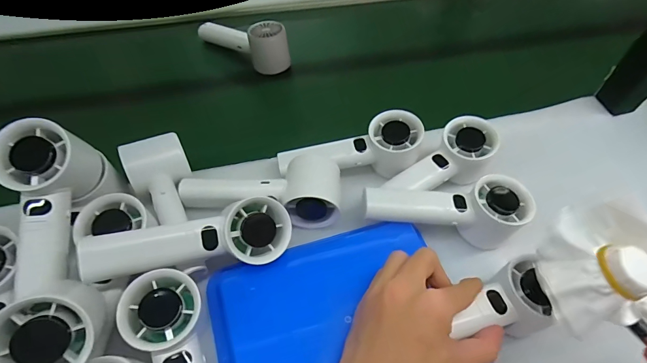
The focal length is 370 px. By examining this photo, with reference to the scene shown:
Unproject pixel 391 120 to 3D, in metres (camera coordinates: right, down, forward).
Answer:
(0.076, -0.068, 0.408)

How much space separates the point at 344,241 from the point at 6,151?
0.928 ft

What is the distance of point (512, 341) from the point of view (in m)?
0.324

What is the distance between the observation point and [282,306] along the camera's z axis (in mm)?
312

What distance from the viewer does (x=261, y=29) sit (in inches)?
20.85

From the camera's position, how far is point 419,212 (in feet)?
1.152

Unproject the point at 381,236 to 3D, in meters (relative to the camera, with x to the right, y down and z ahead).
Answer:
(0.055, 0.052, 0.348)

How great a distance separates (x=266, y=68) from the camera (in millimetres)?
546

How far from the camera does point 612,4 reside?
75.0 centimetres

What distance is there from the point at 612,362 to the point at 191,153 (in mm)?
563

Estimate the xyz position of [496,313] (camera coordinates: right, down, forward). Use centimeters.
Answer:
(13.8, 10.6, 29.4)

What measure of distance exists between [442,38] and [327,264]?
62.1cm

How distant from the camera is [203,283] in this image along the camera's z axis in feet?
1.110

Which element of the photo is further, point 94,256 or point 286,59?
point 286,59

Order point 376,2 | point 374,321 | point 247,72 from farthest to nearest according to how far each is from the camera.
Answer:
1. point 376,2
2. point 247,72
3. point 374,321

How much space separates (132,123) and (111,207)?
0.229 m

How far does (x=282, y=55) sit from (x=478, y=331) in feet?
1.442

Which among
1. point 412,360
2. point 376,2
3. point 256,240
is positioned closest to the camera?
point 412,360

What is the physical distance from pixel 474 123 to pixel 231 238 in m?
0.285

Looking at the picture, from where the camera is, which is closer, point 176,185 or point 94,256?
point 94,256

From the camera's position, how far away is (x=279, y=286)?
0.318 m

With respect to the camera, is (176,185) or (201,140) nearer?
(176,185)

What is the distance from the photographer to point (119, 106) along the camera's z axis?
49.9 centimetres
